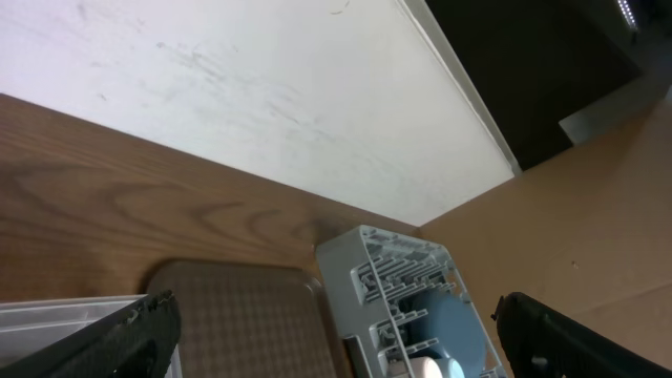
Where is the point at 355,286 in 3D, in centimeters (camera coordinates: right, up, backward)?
(2.8, -16.3, -57.4)

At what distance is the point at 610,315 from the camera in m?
0.860

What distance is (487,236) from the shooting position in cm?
107.8

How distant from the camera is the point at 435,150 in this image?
0.765 metres

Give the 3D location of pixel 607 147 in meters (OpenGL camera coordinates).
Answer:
(0.742, 0.116, -0.931)

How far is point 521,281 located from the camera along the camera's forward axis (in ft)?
3.258

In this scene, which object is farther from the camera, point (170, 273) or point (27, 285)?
point (170, 273)

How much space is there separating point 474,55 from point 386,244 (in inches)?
15.81

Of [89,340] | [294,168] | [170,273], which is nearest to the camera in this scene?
[89,340]

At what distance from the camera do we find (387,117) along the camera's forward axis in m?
0.598

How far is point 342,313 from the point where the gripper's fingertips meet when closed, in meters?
0.508

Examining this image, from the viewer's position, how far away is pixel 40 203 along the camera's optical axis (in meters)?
0.322

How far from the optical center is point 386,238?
0.700 m

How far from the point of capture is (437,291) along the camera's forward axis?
74.6 cm

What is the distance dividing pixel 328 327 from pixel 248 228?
20.5cm

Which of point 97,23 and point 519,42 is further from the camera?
point 519,42

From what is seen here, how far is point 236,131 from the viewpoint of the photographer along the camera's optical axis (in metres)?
0.506

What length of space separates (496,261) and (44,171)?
1082 millimetres

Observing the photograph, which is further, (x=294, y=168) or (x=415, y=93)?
(x=294, y=168)

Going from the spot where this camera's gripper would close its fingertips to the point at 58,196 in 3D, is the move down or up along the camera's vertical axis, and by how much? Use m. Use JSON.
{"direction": "up", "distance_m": 0.026}

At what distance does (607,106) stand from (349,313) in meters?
0.945

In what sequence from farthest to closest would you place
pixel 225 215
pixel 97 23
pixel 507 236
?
pixel 507 236
pixel 225 215
pixel 97 23

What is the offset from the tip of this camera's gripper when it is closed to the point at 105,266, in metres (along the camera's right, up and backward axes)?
(-0.233, -0.043, -0.243)

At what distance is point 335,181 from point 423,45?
0.339 metres

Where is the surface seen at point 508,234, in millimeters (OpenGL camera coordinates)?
(521, -139, -1041)

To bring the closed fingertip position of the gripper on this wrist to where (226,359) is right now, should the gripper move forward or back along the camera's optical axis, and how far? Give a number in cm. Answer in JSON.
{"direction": "forward", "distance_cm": 29.3}

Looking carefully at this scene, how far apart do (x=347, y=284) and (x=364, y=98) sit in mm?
310
